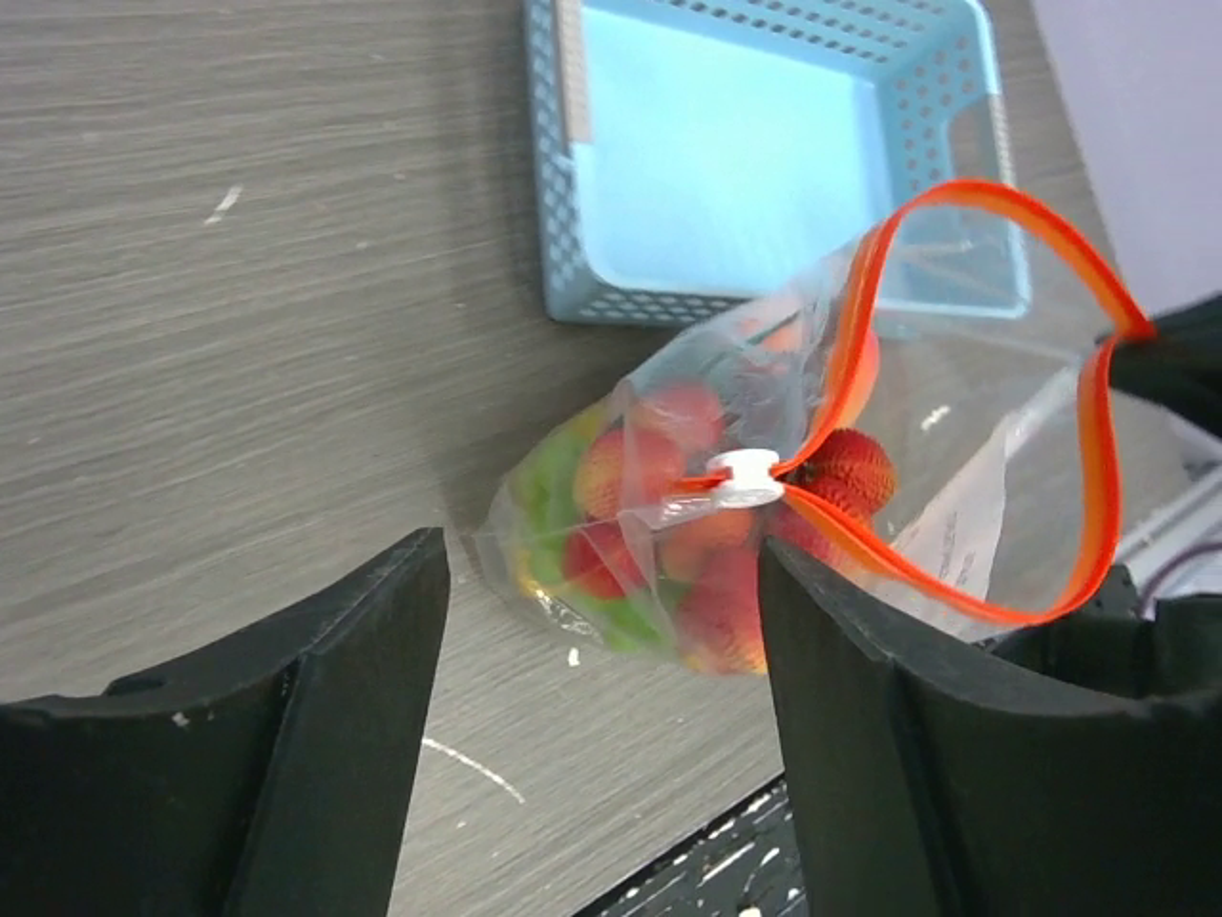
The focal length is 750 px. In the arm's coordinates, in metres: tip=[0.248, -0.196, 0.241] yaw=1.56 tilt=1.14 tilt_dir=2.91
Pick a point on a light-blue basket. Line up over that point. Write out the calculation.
Light-blue basket: at (722, 142)
Spot straight below the gripper: (390, 583)
Gap right in the picture ≈ 0.178 m
Gap up in the picture ≈ 0.275 m
Picture right, in the arm's axes = (cos(yaw), sin(yaw)) = (cos(1.56), sin(1.56)) = (0.011, 1.000)
Picture up, in the arm's axes = (-sin(yaw), cos(yaw)) = (-1.000, 0.011)
Move = gap right × picture right + gap up × picture up = 0.178 × (0.011, 1.000) + 0.275 × (-1.000, 0.011) = (-0.273, 0.181) m
Goal = tip + move = (0.248, -0.196) + (-0.273, 0.181) = (-0.025, -0.015) m
Distance to move = √((-0.273)² + 0.181²) = 0.328 m
Lined up already (within 0.02 m)? 0.328 ≥ 0.02, so no
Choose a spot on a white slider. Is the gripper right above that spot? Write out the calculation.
White slider: at (760, 486)
Spot straight below the gripper: (390, 583)
Gap right in the picture ≈ 0.058 m
Gap up in the picture ≈ 0.021 m
Picture right, in the arm's axes = (cos(yaw), sin(yaw)) = (cos(1.56), sin(1.56)) = (0.011, 1.000)
Picture up, in the arm's axes = (-sin(yaw), cos(yaw)) = (-1.000, 0.011)
Move = gap right × picture right + gap up × picture up = 0.058 × (0.011, 1.000) + 0.021 × (-1.000, 0.011) = (-0.020, 0.058) m
Goal = tip + move = (0.248, -0.196) + (-0.020, 0.058) = (0.228, -0.138) m
Distance to move = √((-0.020)² + 0.058²) = 0.061 m
Lined up (within 0.02 m)? 0.061 ≥ 0.02, so no
